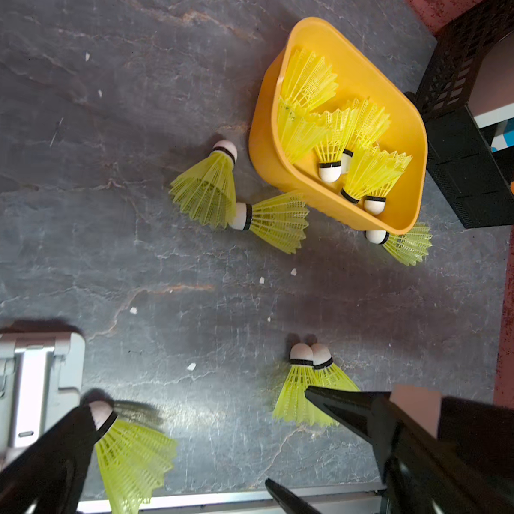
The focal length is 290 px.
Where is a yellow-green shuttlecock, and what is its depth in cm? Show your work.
Pixel: (272, 218)
Endpoints: (262, 238), (282, 194)
Apparent size = √((282 - 262)² + (238 - 194)²) = 48 px
Actual size ≈ 4.8 cm
Depth = focal length × actual size / apparent size = 290 × 4.8 / 48 = 29.0 cm
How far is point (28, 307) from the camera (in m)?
0.226
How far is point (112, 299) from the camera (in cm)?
25.6
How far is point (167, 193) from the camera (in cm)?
28.2
